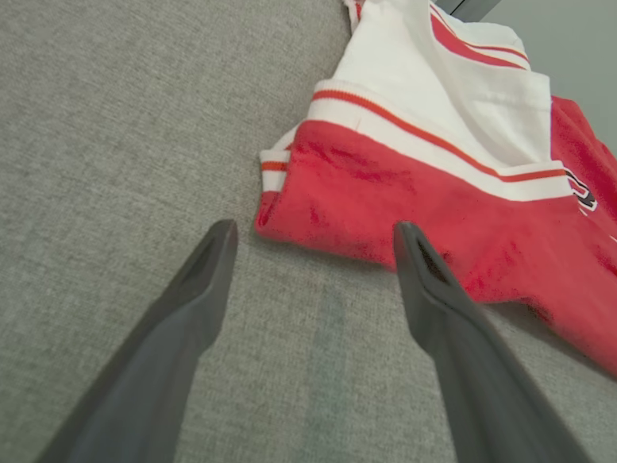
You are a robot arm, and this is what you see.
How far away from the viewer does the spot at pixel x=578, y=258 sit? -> ~19.8cm
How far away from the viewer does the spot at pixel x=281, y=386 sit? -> ~11.3cm
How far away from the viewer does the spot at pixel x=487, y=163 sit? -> ~18.6cm
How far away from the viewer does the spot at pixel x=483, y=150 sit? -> ~19.3cm
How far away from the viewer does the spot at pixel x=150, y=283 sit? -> ~10.5cm
